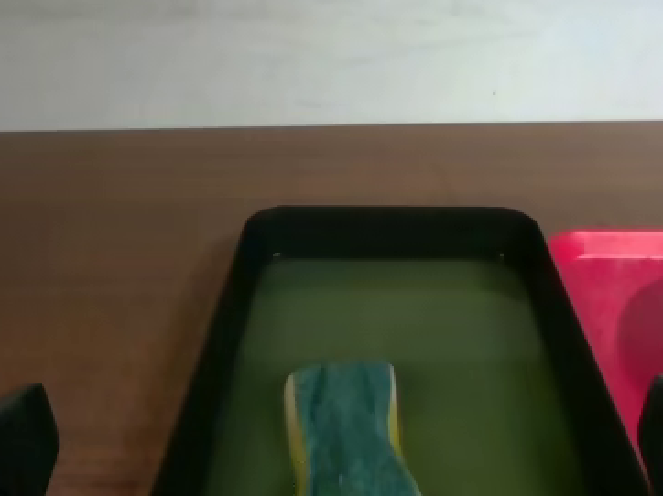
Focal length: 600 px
jaw tip to the green-topped yellow sponge distance - 161 mm
